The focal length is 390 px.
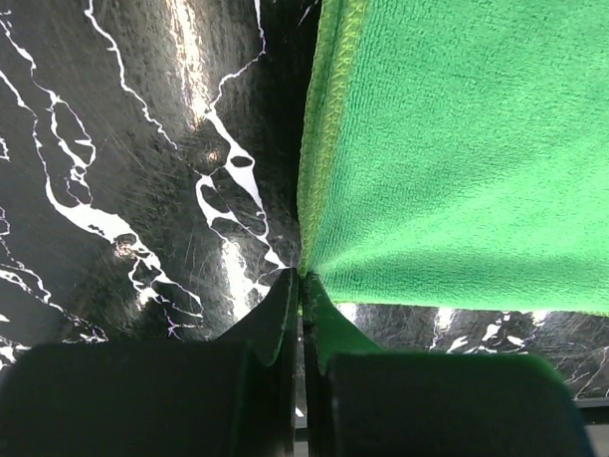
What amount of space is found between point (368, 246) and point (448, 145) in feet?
0.156

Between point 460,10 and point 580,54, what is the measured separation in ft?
0.134

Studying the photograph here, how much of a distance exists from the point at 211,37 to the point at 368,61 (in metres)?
0.046

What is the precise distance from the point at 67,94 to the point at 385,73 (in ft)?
0.322

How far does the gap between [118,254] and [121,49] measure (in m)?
0.085

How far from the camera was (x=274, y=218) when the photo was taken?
155mm

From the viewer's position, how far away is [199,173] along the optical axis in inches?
5.54

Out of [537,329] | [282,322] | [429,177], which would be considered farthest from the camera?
[537,329]

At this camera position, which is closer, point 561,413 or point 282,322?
point 561,413

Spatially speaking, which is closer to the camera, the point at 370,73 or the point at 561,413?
the point at 561,413

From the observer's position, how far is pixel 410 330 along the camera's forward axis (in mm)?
207

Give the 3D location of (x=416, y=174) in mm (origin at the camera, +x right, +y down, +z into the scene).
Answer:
(39, -19, 135)

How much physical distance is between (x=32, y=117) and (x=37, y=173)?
0.072ft

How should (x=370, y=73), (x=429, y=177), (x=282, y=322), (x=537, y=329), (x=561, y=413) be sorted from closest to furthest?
(x=561, y=413) → (x=282, y=322) → (x=370, y=73) → (x=429, y=177) → (x=537, y=329)

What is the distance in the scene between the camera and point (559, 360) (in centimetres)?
23.5

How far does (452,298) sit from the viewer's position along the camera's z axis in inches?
6.88

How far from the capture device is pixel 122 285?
0.576 ft

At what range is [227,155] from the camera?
5.38 inches

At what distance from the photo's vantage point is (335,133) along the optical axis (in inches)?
4.89

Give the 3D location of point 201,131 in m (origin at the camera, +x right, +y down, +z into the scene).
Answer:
(-0.035, -0.032, 0.131)

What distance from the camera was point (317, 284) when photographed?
123 mm

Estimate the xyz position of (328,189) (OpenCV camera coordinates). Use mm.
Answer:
(9, -14, 137)

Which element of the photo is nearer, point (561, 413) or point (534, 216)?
point (561, 413)
